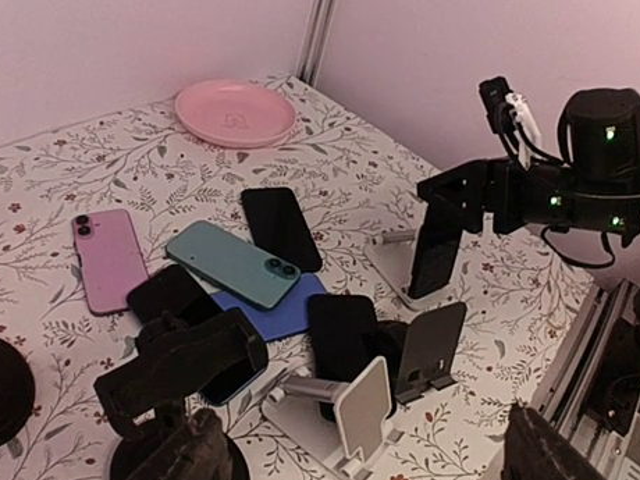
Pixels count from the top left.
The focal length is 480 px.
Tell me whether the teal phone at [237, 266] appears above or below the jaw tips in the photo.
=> above
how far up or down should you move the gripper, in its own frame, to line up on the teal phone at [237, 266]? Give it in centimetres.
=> down by 19.4
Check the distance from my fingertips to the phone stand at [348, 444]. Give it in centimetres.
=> 26.9
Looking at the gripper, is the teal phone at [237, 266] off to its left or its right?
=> left
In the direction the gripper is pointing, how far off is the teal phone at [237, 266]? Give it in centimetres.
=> 34.8
